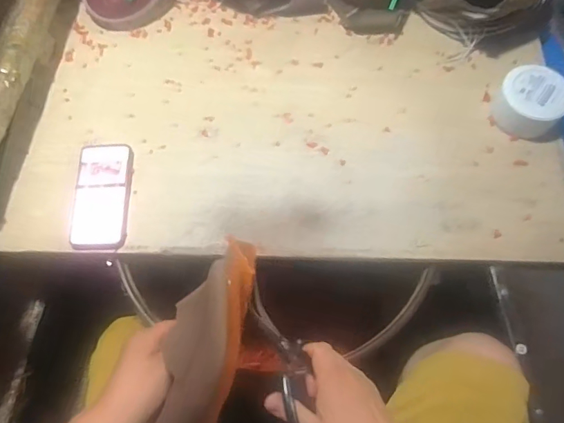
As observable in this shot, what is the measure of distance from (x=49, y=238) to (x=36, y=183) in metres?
0.091

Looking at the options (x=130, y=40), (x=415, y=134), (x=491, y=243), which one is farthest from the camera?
(x=130, y=40)

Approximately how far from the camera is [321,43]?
0.803m

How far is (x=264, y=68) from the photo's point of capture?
2.573ft

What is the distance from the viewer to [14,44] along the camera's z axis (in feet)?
2.256

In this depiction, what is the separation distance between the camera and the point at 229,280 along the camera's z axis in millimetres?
380

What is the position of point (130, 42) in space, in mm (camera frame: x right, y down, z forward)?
(-269, -299, 809)

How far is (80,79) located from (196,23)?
0.228m

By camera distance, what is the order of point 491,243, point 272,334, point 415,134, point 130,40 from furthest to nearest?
point 130,40 > point 415,134 > point 491,243 > point 272,334

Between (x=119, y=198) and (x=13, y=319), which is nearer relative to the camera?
(x=119, y=198)

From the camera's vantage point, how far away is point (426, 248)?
63.4 cm

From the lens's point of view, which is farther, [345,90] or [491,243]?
[345,90]

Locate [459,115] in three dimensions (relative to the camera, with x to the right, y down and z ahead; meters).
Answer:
(0.296, -0.158, 0.744)

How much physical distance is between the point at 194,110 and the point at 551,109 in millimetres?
556

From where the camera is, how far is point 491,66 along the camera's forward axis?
0.781 m

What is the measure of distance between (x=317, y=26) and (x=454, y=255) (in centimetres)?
47.4

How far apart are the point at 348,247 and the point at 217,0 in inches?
21.01

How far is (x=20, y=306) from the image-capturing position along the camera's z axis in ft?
2.526

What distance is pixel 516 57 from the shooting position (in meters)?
0.797

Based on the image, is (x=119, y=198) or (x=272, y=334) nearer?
(x=272, y=334)

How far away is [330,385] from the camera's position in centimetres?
39.9

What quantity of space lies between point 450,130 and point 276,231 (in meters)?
0.339

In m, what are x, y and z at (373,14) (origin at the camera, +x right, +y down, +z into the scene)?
(0.160, -0.340, 0.791)
